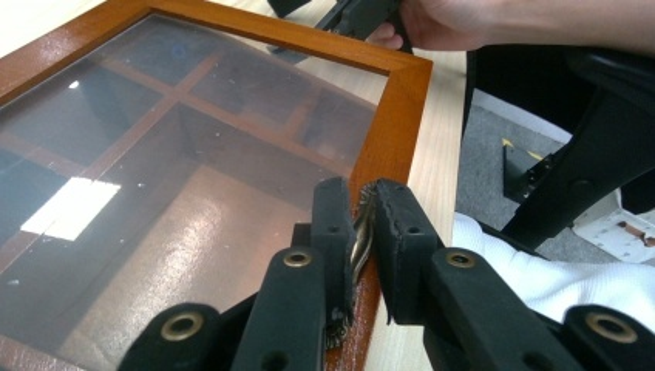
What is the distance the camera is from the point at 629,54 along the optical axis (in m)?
0.29

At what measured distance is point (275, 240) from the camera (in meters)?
0.14

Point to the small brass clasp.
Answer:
(359, 235)

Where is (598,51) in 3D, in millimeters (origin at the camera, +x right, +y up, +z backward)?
(241, 119, -296)

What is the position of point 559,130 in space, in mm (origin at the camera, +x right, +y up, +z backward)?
(1162, 276, -1665)

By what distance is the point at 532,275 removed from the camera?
321 millimetres

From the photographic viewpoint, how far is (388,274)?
0.08 m

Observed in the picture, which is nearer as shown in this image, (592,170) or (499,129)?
(592,170)

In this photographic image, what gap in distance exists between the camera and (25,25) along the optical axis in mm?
248

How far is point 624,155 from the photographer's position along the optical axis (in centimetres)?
35.9

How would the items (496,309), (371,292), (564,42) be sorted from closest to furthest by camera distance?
(496,309) → (371,292) → (564,42)

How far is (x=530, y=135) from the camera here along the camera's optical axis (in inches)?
66.70

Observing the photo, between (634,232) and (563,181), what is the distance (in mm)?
1215

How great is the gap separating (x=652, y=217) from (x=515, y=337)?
163.6cm

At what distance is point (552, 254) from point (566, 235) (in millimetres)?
151

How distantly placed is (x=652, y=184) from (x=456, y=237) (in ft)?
4.40

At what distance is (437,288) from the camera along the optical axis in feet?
0.22

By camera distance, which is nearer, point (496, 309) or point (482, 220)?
point (496, 309)
